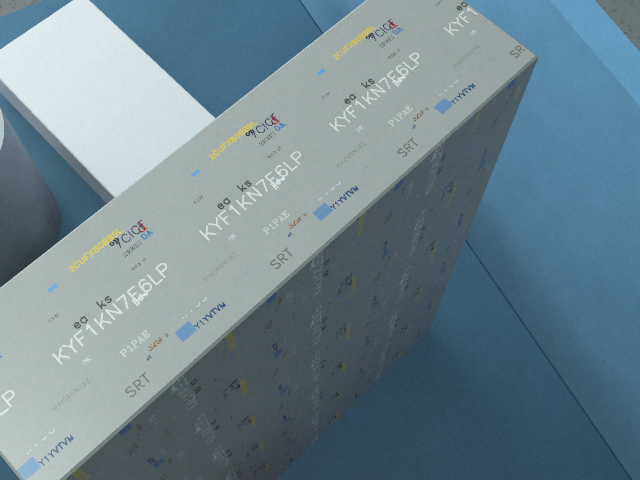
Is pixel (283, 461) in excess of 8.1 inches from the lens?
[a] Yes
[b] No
[a] Yes
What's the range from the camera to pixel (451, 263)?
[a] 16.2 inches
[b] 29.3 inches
[a] 16.2 inches
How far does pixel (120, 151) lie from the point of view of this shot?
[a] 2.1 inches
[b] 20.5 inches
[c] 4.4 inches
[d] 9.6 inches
[b] 20.5 inches
